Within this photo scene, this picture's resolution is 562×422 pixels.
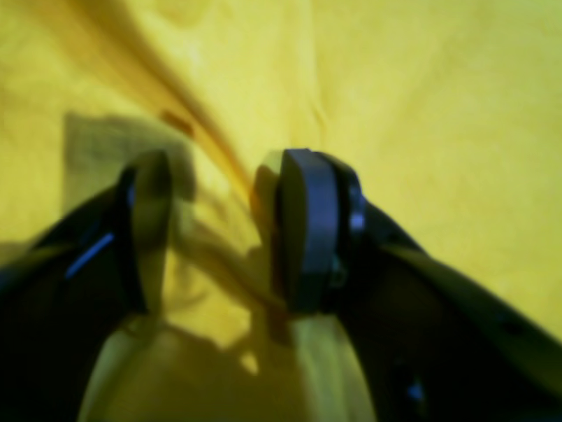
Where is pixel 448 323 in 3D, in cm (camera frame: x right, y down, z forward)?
(2.7, 1.9, 6.7)

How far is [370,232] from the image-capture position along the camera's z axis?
87 millimetres

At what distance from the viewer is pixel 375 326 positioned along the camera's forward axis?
86 mm

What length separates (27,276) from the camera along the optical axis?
61 mm

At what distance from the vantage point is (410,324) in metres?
0.076

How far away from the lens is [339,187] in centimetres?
8.9

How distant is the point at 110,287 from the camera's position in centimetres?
8.4

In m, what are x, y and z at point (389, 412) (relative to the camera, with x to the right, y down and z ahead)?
(0.022, 0.042, 0.082)

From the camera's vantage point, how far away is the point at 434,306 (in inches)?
2.76

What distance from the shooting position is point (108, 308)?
0.276 ft

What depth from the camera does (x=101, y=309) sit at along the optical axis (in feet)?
0.267

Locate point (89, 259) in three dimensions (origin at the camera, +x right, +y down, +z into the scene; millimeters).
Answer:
(-40, 10, 74)

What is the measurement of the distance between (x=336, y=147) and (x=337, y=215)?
53 millimetres
